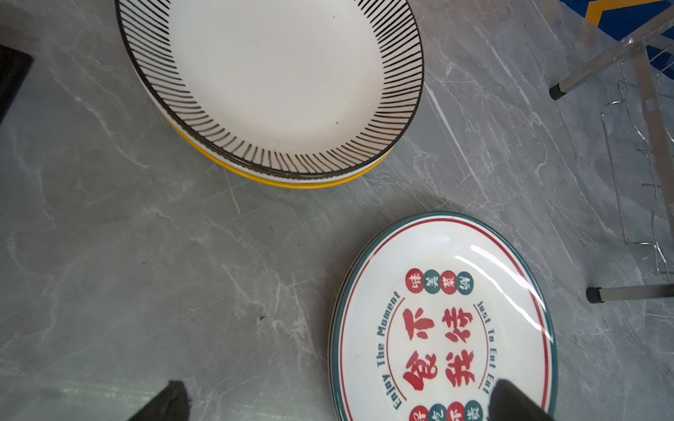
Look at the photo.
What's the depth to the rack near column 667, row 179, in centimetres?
27.7 centimetres from the camera.
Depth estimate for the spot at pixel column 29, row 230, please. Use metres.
Maybe 0.185 metres.
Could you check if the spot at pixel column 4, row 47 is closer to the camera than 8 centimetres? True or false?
false
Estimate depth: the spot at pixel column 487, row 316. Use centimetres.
The depth is 25.9 centimetres.
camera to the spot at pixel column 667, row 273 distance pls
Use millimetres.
About 381 millimetres.
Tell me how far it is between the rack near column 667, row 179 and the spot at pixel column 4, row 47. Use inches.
~20.4 inches
